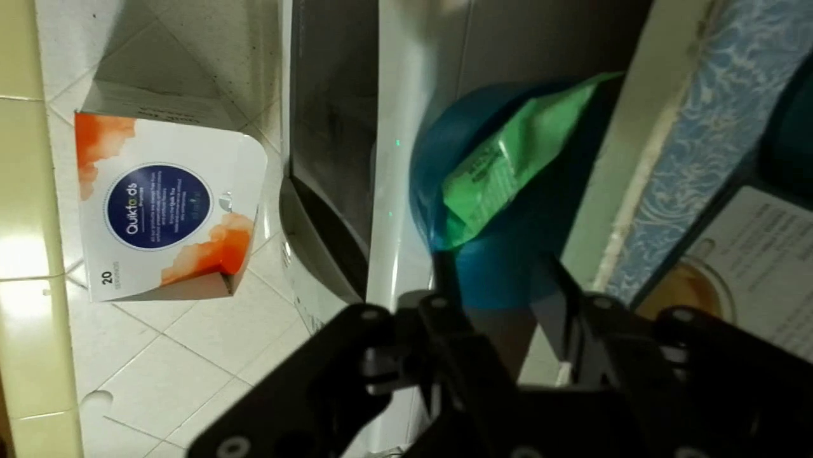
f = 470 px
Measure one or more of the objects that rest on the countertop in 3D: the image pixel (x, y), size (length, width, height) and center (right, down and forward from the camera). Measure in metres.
- white orange cardboard box: [169, 191]; [0.140, 0.108, 0.128]; [-0.190, -0.034, 0.373] m

